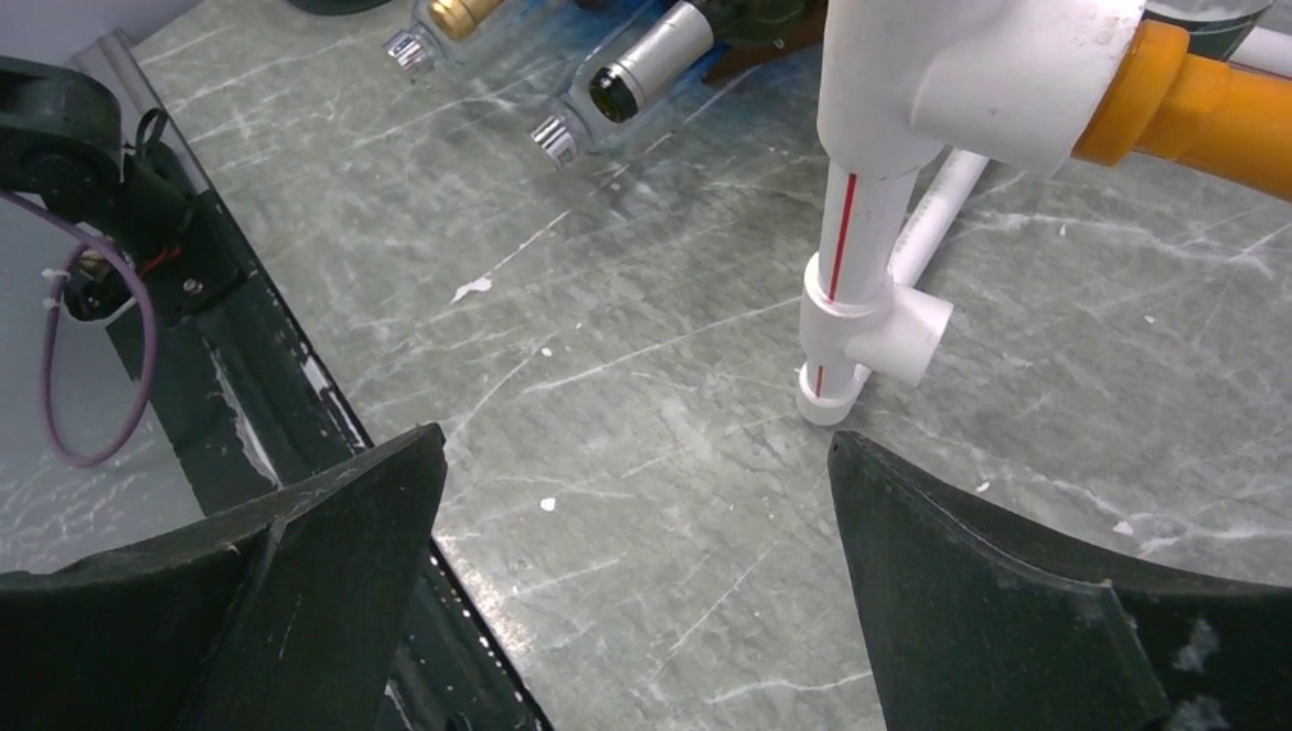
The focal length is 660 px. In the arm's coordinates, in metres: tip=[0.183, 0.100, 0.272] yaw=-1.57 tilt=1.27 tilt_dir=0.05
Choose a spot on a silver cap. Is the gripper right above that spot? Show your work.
Silver cap: pixel (549, 136)
Spot straight below the gripper: (728, 564)
Gap right in the picture ~ -0.098 m
Gap up in the picture ~ 0.261 m
Picture right, in the arm's axes = (cos(yaw), sin(yaw)) = (cos(-1.57), sin(-1.57)) = (0.001, -1.000)
Picture up, in the arm's axes = (-sin(yaw), cos(yaw)) = (1.000, 0.001)
Move = gap right * picture right + gap up * picture up = -0.098 * (0.001, -1.000) + 0.261 * (1.000, 0.001) = (0.261, 0.098) m
New position = tip + move = (0.183, 0.100) + (0.261, 0.098) = (0.444, 0.198) m
Distance to move = sqrt(0.261**2 + 0.098**2) = 0.279 m
Lined up (within 0.02 m)? 0.279 >= 0.02, so no
